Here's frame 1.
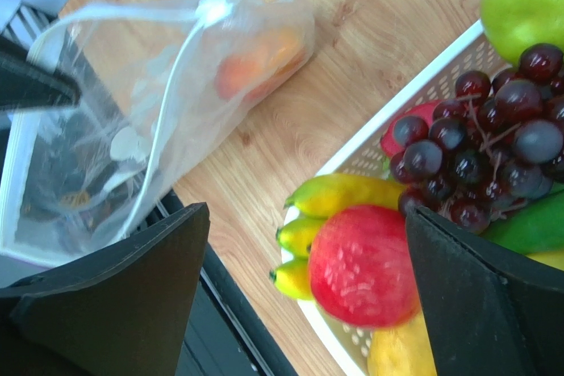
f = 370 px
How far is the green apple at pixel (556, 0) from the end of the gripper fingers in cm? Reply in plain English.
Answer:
Roughly 16.9 centimetres.
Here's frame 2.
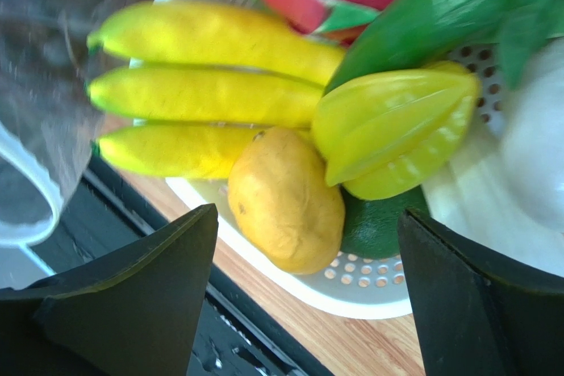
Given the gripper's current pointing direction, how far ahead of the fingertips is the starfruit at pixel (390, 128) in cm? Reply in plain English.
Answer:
Still 3.1 centimetres.
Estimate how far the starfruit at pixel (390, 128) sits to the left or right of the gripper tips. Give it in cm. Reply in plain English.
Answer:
Maybe 3.7 centimetres to the right.
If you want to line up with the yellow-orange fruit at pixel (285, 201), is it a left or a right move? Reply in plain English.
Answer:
Left, I think.
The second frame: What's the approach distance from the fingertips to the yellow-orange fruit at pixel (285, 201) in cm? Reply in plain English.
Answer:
Roughly 2.9 centimetres.
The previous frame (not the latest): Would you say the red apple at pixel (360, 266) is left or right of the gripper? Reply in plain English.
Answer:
Right.
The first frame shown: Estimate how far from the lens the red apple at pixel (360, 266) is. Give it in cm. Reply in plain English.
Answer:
Estimated at 21.1 centimetres.
